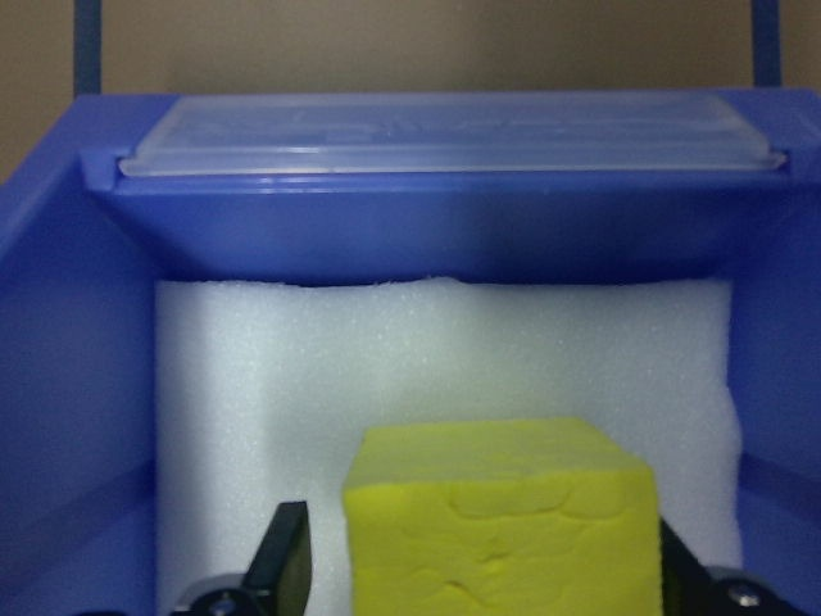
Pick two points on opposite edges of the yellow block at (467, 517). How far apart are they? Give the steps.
Real span ≈ 6.0 cm
Edge pixels: (347, 517), (657, 517)
Span in the image = 657 − 347 = 310 px
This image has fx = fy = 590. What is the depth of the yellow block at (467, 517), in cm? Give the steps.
Depth = focal length × real span ÷ span in the image = 590 × 6.0 ÷ 310 = 11.4 cm
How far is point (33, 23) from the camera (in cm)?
20.5
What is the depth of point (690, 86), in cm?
20.4
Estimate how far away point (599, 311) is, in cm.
17.5
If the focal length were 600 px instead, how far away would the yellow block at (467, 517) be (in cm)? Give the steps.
Depth = focal length × real span ÷ span in the image = 600 × 6.0 ÷ 310 = 11.6 cm
